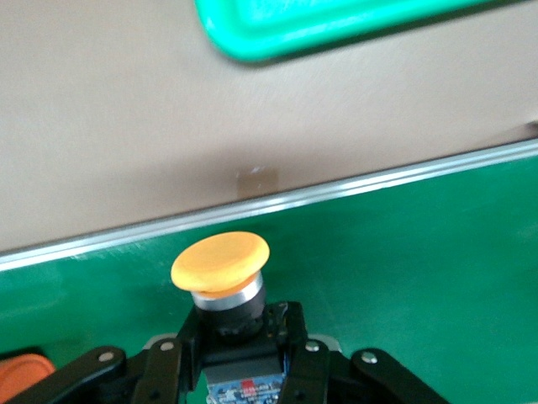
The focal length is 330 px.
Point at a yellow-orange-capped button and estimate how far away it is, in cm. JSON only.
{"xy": [221, 261], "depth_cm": 13.3}
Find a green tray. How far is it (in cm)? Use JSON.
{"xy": [250, 29], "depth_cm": 19.7}
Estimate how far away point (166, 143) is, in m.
0.23
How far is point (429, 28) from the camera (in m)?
0.20
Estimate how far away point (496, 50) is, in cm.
20.5
